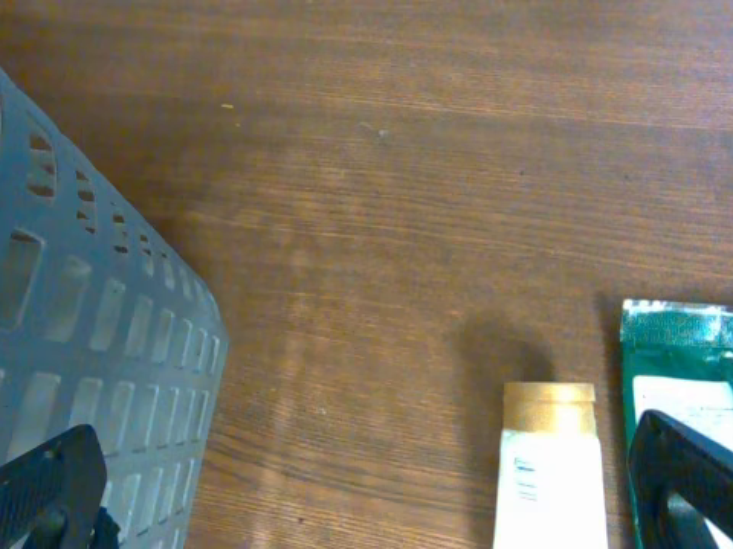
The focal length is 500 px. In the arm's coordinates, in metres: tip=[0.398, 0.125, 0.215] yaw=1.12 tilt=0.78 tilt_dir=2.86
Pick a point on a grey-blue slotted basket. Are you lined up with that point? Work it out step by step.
Grey-blue slotted basket: at (3, 305)
Going straight down, the gripper lands at: (410, 441)
Offset right in the image ≈ -0.099 m
Offset up in the image ≈ 0.035 m
Image right, in the arm's axes = (cos(yaw), sin(yaw)) = (cos(1.12), sin(1.12)) = (0.436, 0.900)
Image up, in the arm's axes = (-sin(yaw), cos(yaw)) = (-0.900, 0.436)
Move = offset right * image right + offset up * image up = -0.099 * (0.436, 0.900) + 0.035 * (-0.900, 0.436) = (-0.075, -0.074) m
Target = tip + move = (0.398, 0.125) + (-0.075, -0.074) = (0.323, 0.051) m
Length of the move = sqrt((-0.075)^2 + (-0.074)^2) = 0.105 m
Lined up (within 0.02 m)? 0.105 >= 0.02, so no
